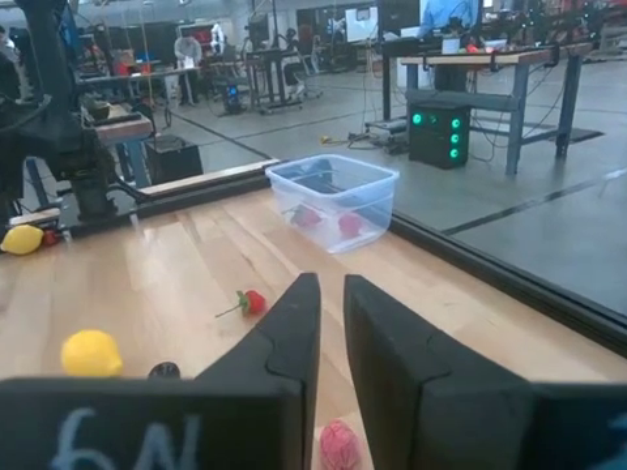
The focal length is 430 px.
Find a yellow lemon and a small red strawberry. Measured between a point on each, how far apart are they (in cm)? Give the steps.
Yellow lemon: pixel (92, 359), depth ≈ 36.4 cm
Small red strawberry: pixel (251, 299), depth ≈ 45.9 cm
Difference across the image ≈ 13.5 cm
Depth difference = 45.9 - 36.4 = 9.5 cm
Distance = √(difference across the image² + depth difference²) = √(13.5² + 9.5²) = 16.5 cm
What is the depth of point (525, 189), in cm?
277.9
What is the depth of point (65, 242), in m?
0.700
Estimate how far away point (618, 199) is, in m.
2.522
